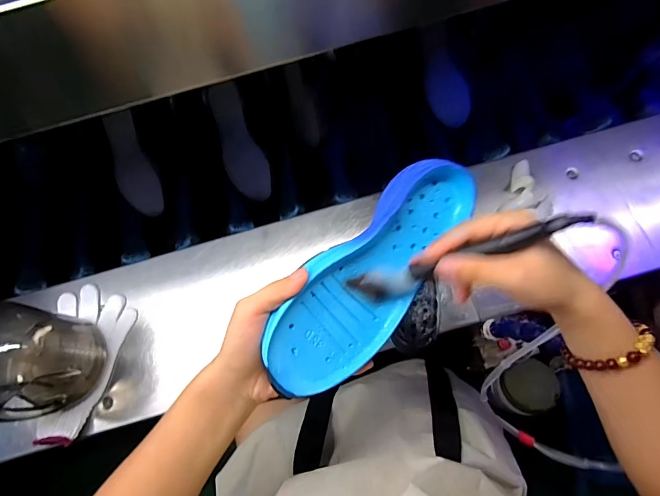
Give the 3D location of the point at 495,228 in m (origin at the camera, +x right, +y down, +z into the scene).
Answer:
(0.117, -0.014, 0.272)

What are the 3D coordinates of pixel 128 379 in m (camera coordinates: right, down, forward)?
(-0.306, 0.199, 0.584)

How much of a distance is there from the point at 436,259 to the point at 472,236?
30 millimetres

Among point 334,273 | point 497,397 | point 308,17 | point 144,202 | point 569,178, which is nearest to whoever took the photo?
point 334,273

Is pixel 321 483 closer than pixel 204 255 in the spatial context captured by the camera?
Yes

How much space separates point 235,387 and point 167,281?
37.3cm

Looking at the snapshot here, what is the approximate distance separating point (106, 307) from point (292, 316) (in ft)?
1.446

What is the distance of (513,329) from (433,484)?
233 millimetres

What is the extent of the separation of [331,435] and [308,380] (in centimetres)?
21.4

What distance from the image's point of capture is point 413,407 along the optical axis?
0.478m

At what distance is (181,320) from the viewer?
1.971ft

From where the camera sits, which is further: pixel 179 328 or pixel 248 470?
pixel 179 328

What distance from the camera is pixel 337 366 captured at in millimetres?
307

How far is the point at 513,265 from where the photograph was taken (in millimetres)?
263

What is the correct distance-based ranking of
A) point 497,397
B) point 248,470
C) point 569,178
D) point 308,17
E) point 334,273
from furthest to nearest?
point 569,178
point 497,397
point 248,470
point 308,17
point 334,273

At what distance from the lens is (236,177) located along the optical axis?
26.93 inches

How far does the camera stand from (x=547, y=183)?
61.5 cm

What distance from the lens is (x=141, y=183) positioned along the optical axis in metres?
0.685

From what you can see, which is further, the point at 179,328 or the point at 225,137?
the point at 225,137

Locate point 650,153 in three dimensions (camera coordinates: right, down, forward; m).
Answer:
(0.518, -0.152, 0.620)

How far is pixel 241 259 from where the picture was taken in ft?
2.002

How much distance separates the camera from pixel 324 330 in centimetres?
30.9
